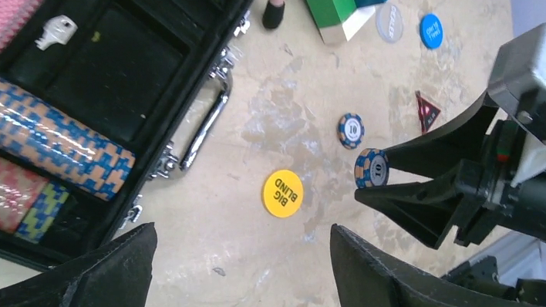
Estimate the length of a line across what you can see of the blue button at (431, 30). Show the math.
Physical size ~ 5.1 cm
Opposite edges: (431, 13), (431, 48)
Apparent size = 48 - 13 = 35 px
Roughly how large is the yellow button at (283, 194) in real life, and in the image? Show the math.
Physical size ~ 4.9 cm
Opposite edges: (283, 170), (283, 217)
Apparent size = 217 - 170 = 47 px
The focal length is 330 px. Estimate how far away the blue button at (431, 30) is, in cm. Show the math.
Distance = focal length * physical size / apparent size = 330 * 5.1 / 35 = 48.1 cm
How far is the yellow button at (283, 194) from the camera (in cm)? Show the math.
Distance = focal length * physical size / apparent size = 330 * 4.9 / 47 = 34.4 cm
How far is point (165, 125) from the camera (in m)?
0.25
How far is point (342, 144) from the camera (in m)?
0.40
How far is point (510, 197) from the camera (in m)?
0.19
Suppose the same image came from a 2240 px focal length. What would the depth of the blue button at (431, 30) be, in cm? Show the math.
Distance = focal length * physical size / apparent size = 2240 * 5.1 / 35 = 326.4 cm
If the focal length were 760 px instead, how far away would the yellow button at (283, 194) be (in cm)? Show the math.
Distance = focal length * physical size / apparent size = 760 * 4.9 / 47 = 79.2 cm
